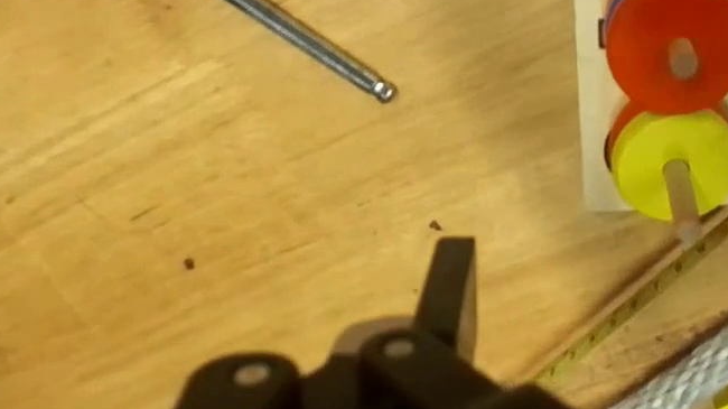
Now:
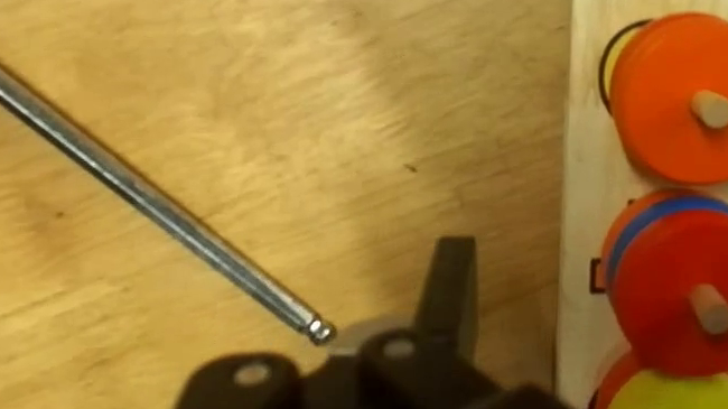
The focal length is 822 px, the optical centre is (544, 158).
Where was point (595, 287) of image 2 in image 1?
[601, 43]
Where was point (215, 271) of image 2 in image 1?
[295, 47]
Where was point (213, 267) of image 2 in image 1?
[292, 44]
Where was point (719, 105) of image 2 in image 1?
out of view
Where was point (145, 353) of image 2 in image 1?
[253, 114]
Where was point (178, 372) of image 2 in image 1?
[281, 128]
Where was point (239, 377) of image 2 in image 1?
on the gripper
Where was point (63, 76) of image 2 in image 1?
out of view
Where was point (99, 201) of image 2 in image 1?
out of view
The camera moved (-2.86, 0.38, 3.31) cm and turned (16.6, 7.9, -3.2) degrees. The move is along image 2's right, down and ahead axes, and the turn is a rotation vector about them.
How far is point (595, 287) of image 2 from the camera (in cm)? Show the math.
Match in image 1: (601, 43)
Lens distortion: small
Without the rotation = (601, 43) rotated by (-16.6, -7.9, 3.2) degrees = (486, 283)
Parallax in x = 486 - 595 = -109 px
Pixels from centre = 486 - 544 = -58 px
Depth = (focal length · move right - pixels from centre · move ahead) / parallax = (822 · (-2.86) - (-58) · 3.31) / (-109) = (-2350.92 - (-191.98)) / (-109) = -2158.94 / (-109) = 19.8 cm
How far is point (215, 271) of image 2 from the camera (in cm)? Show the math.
Match in image 1: (295, 47)
Lens distortion: small
Without the rotation = (295, 47) rotated by (-16.6, -7.9, 3.2) degrees = (164, 270)
Parallax in x = 164 - 215 = -51 px
Pixels from centre = 164 - 544 = -380 px
Depth = (focal length · move right - pixels from centre · move ahead) / parallax = (822 · (-2.86) - (-380) · 3.31) / (-51) = (-2350.92 - (-1257.8)) / (-51) = -1093.12 / (-51) = 21.4 cm
